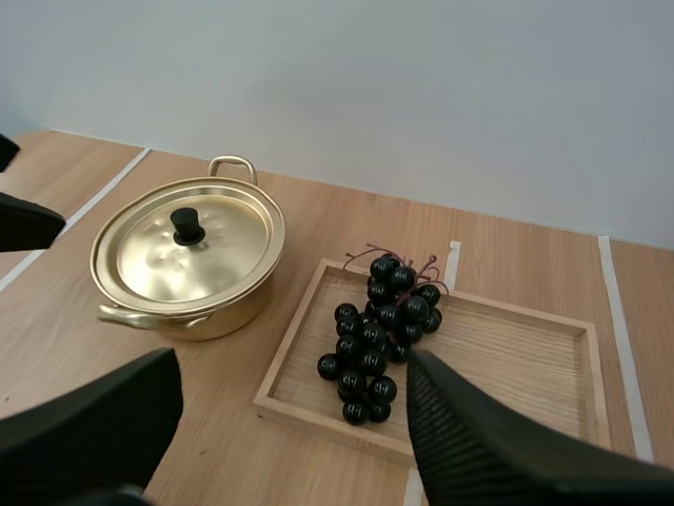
(1) Quick one: pixel (111,328) nearer the lens than pixel (435,199)?
A) No B) Yes
Solution: B) Yes
(2) Tell me the distance between the camera and the wooden tray at (504,364).
A) 18 centimeters B) 35 centimeters C) 9 centimeters
Solution: B) 35 centimeters
(3) Please tell me the depth of the gold pot at (169,300) as seen from the camera.
A) 32 centimeters B) 107 centimeters C) 58 centimeters D) 17 centimeters
Solution: A) 32 centimeters
(4) What's the range from the camera to pixel (405,345)?
A) 19 centimeters B) 34 centimeters C) 110 centimeters D) 61 centimeters
Solution: B) 34 centimeters
